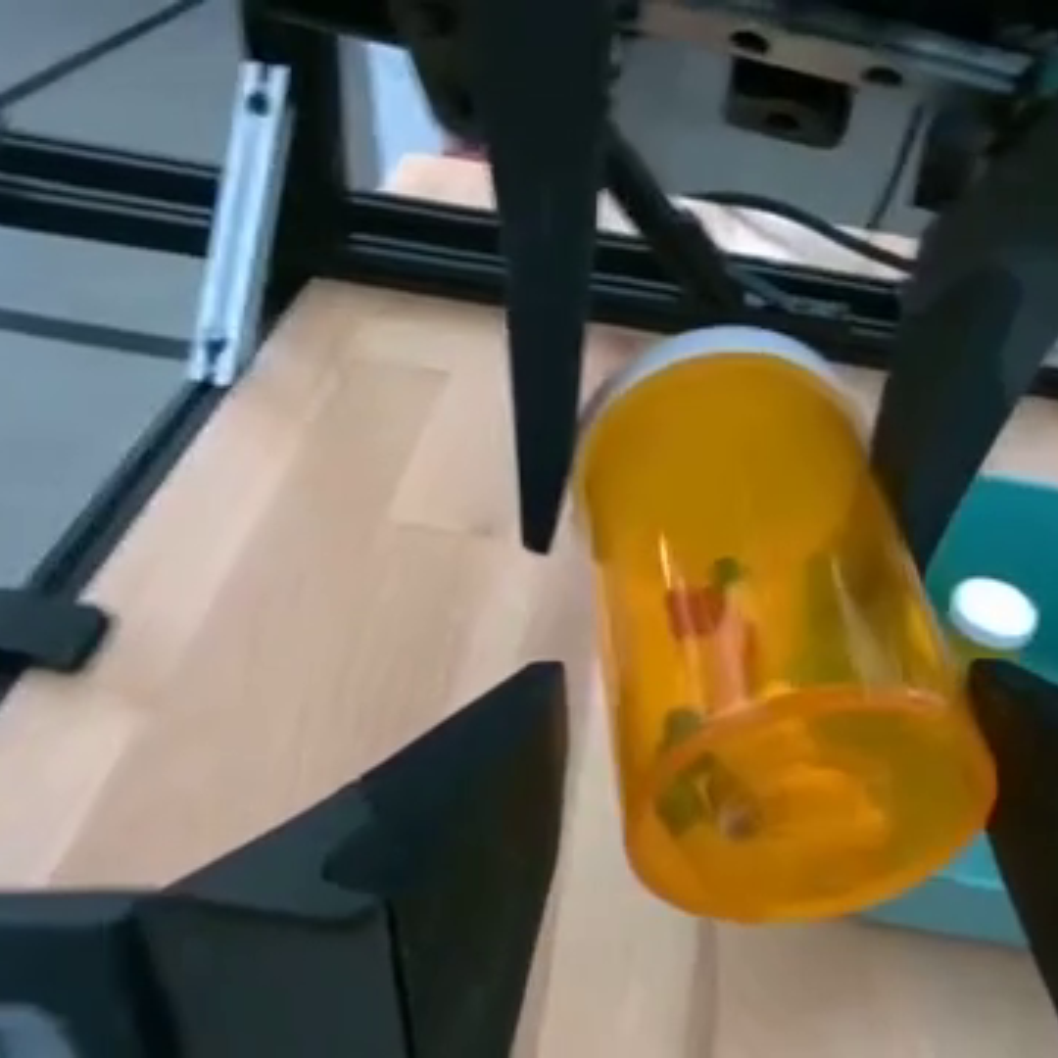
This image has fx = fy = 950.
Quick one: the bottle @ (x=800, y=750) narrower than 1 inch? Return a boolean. False
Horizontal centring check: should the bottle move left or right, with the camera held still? Left
